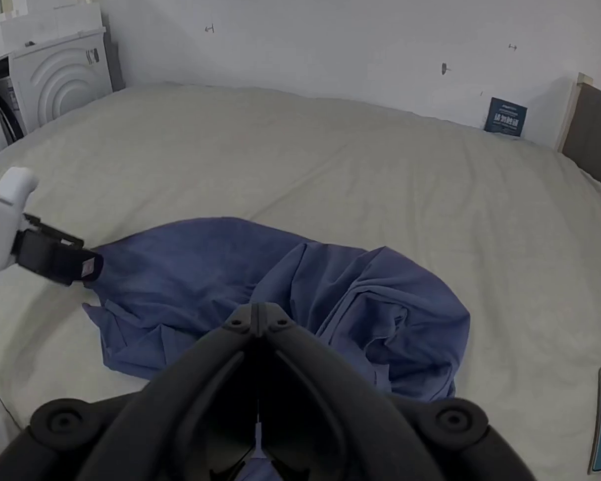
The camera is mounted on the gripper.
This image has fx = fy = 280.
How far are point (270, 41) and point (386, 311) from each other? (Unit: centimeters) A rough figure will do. roughly 111 cm
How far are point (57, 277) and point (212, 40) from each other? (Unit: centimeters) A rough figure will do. roughly 119 cm
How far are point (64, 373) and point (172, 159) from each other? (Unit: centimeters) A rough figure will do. roughly 47 cm
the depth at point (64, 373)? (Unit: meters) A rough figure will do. roughly 0.22 m
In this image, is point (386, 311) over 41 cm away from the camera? no
